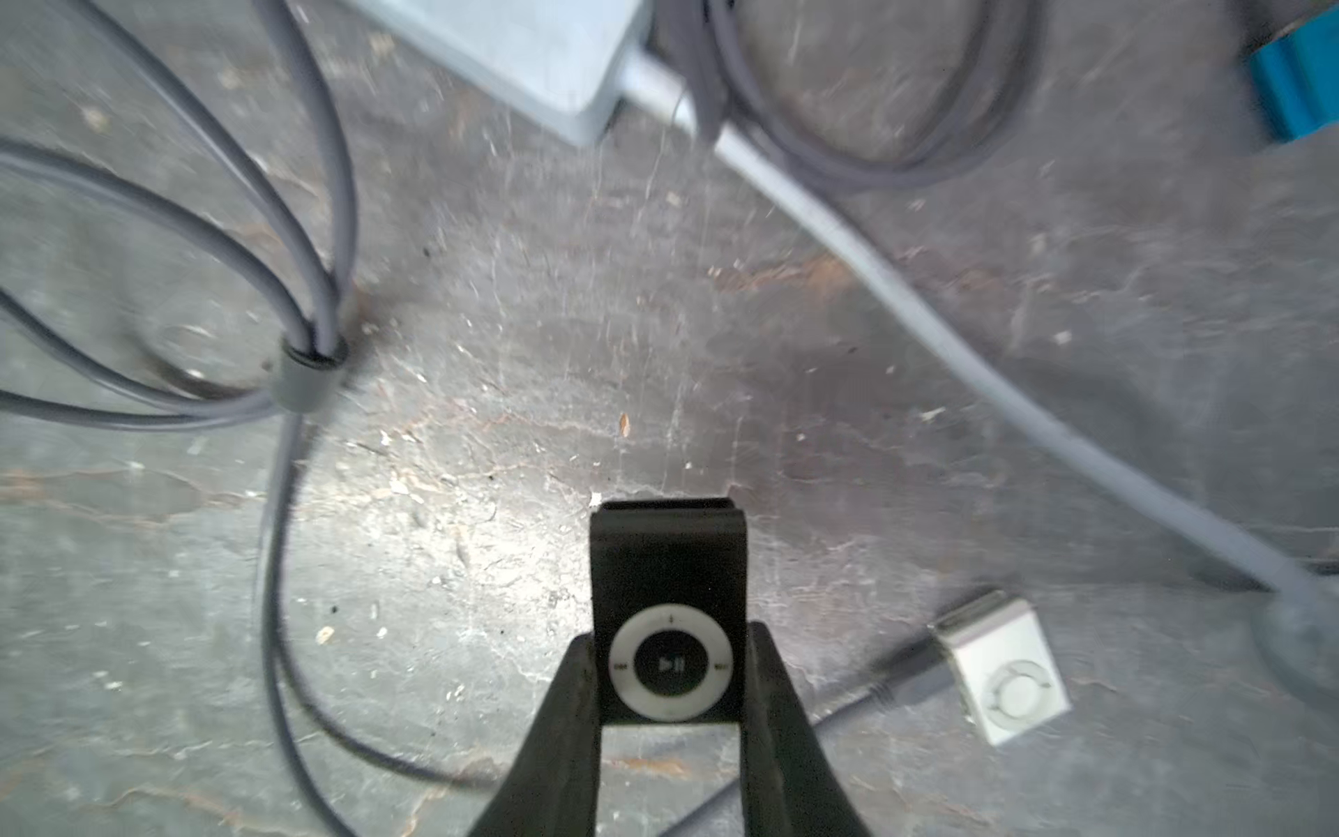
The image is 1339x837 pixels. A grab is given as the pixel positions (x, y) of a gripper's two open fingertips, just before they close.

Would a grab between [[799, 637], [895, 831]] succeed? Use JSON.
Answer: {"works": false, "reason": "slips"}

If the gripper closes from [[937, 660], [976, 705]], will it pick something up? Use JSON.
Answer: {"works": false, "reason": "too_narrow"}

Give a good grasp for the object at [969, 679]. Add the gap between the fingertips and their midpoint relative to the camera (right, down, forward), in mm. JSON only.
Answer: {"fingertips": [[911, 586], [997, 768]], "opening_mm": 71, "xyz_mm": [101, 87, 160]}

